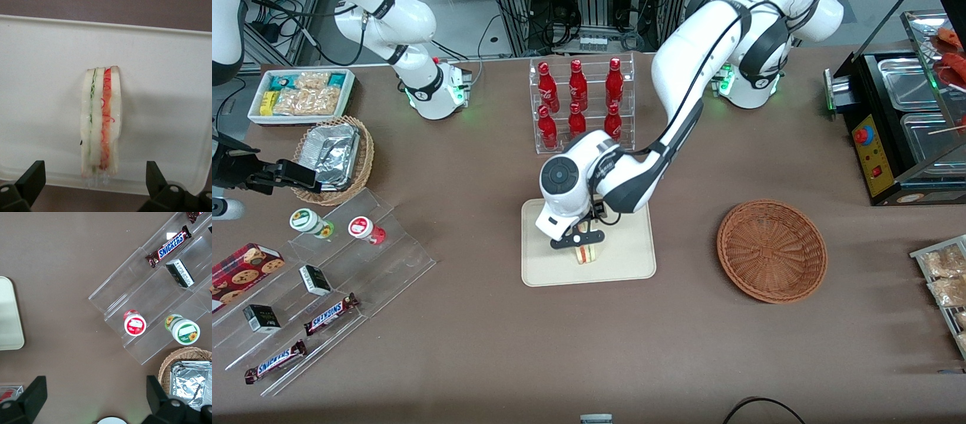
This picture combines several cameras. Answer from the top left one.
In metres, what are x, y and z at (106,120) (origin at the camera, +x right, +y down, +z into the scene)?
(0.001, 0.017, 0.197)

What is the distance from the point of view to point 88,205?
0.317m

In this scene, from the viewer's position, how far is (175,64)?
0.242m

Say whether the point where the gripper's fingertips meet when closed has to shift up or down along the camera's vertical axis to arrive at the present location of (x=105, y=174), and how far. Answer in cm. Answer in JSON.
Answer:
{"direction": "down", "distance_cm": 2.1}

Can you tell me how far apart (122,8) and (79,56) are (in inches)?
3.44

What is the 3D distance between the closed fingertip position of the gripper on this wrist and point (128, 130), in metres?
0.120

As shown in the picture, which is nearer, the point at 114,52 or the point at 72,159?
the point at 114,52

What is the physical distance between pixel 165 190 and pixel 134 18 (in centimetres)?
21.4

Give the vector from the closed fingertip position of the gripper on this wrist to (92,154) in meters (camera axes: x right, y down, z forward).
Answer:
(-0.006, -0.001, 0.025)

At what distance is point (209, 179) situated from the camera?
0.937 feet

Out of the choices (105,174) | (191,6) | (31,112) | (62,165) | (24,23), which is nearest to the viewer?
(105,174)

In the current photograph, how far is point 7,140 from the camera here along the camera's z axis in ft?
0.967

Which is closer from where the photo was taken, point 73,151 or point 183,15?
point 183,15

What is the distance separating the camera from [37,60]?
0.842 feet

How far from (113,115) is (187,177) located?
19.2cm

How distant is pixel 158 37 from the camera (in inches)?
9.26

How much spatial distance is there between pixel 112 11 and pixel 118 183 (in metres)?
0.272

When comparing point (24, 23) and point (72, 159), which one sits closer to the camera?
point (24, 23)

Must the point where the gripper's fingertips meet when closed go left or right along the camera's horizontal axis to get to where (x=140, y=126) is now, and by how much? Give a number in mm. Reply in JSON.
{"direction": "right", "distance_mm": 63}

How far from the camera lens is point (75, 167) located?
299 millimetres

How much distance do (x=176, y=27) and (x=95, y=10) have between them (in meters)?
0.113

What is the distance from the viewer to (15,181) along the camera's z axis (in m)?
0.307

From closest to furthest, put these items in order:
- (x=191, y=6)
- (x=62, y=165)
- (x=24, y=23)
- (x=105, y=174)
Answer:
1. (x=105, y=174)
2. (x=191, y=6)
3. (x=24, y=23)
4. (x=62, y=165)

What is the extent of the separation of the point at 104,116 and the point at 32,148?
0.169 m

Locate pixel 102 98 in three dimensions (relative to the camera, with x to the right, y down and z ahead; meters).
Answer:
(-0.004, -0.009, 0.208)

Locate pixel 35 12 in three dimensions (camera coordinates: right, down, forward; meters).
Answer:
(-0.099, -0.130, 0.241)

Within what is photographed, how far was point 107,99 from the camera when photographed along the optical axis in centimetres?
20.7
